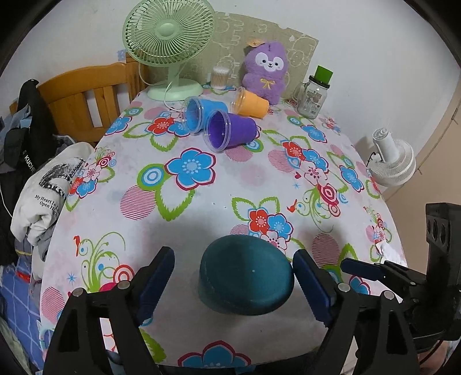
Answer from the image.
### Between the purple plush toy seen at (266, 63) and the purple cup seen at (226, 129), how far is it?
approx 35.4 centimeters

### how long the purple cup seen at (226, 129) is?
9.7 centimeters end to end.

